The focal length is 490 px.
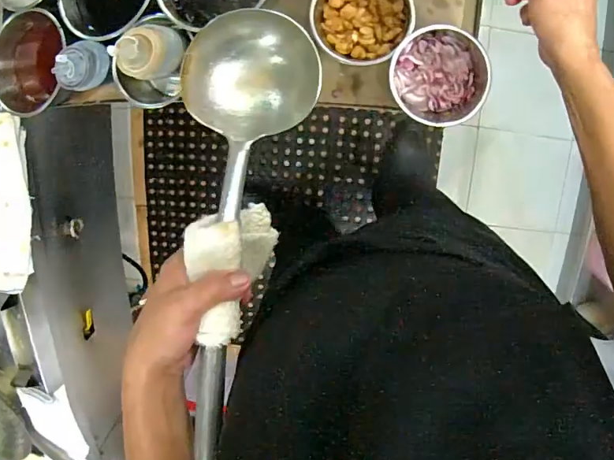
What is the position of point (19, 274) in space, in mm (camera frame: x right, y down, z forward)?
(-519, 68, 757)

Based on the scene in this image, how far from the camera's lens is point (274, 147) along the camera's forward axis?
1462 mm

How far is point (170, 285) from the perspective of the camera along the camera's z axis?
1.328 ft

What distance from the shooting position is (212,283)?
388mm

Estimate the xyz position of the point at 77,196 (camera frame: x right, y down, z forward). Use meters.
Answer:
(-0.493, -0.078, 0.956)

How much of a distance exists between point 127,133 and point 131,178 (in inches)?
5.99

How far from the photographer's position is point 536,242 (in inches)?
58.02

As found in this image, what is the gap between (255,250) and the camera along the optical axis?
0.45 metres

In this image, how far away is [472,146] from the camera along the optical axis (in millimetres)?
1401

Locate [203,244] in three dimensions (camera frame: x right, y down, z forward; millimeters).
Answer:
(-87, 11, 402)

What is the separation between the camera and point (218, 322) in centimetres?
39.2

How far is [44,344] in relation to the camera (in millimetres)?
841

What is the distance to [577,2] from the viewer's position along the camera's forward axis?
364 mm

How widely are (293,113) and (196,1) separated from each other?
243mm
